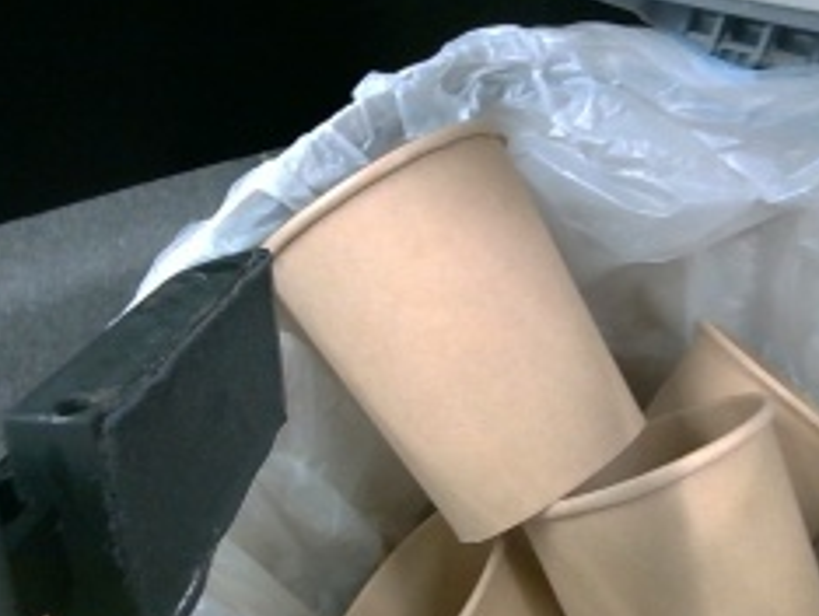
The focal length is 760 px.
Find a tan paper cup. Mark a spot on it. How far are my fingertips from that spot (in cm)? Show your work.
Where the fingertips would meet: at (586, 295), depth ≈ 11.2 cm
Tan paper cup: at (673, 547), depth ≈ 15.5 cm
Forward = object depth - fingertip depth = 15.5 - 11.2 = 4.3 cm
Right of the fingertips ≈ 2.1 cm
Down from the fingertips ≈ 5.5 cm
Distance = √(forward² + right² + down²) = √(4.3² + 2.1² + 5.5²) = 7.3 cm
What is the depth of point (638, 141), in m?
0.231
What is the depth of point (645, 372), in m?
0.277
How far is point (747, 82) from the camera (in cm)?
21.9
